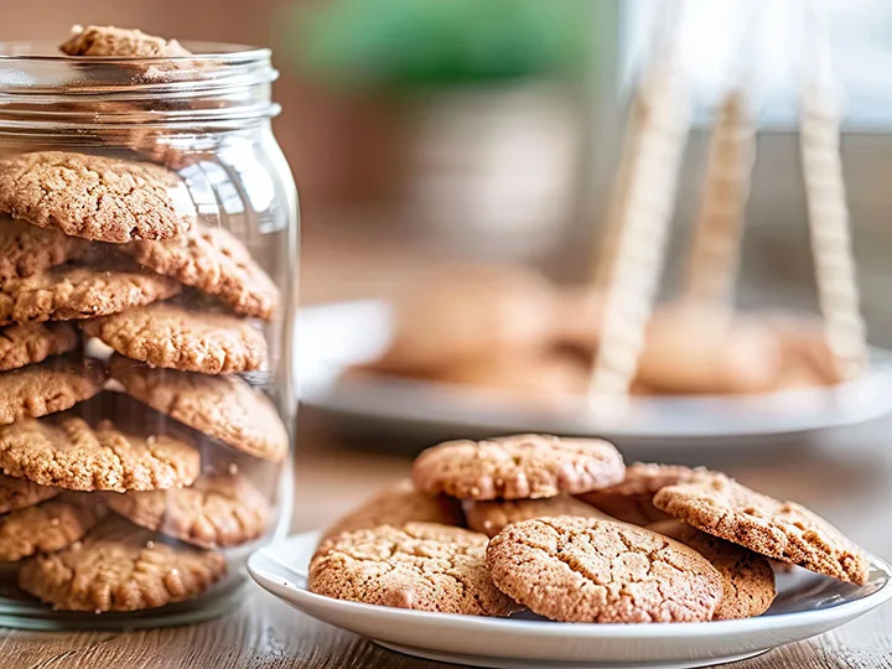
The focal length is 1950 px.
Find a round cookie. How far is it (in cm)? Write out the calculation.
Position in the image: (602, 571)
Edge pixels: (488, 554), (721, 591)
Span in pixels = sqrt((721 - 488)^2 + (591 - 554)^2) = 236 px
True span ≈ 5.9 cm
Depth = focal length * true span / span in pixels = 1950 * 5.9 / 236 = 48.8 cm
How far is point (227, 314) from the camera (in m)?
0.539
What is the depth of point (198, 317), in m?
0.529
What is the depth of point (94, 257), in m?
0.519
